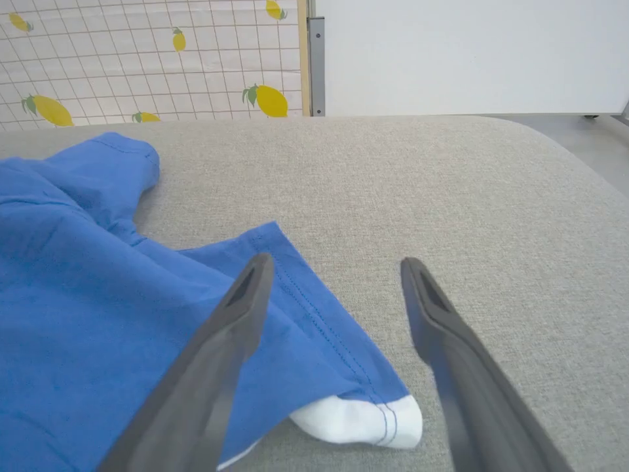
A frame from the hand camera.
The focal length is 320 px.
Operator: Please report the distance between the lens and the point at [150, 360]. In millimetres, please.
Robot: 155
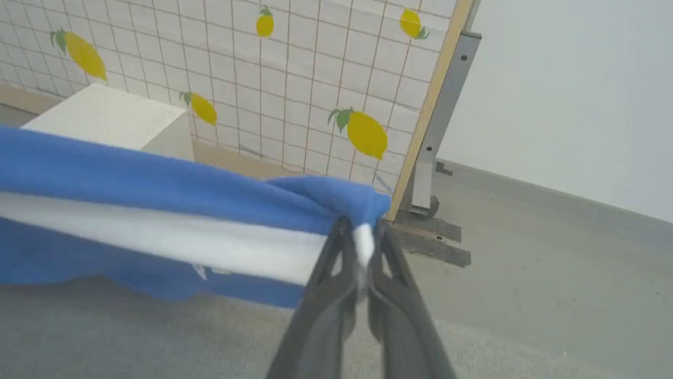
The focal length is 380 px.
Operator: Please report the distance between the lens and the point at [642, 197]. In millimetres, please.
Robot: 824
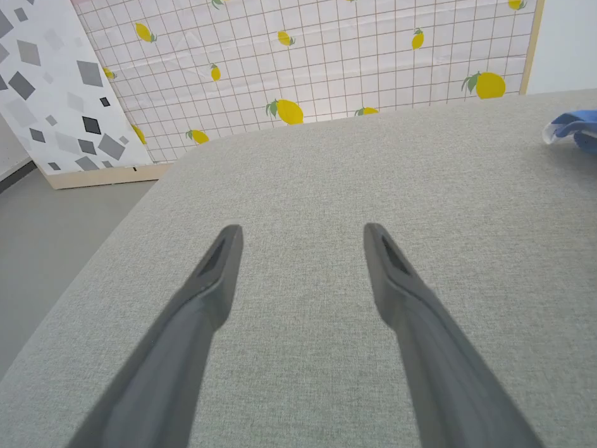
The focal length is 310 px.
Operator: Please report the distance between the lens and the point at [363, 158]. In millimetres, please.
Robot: 351
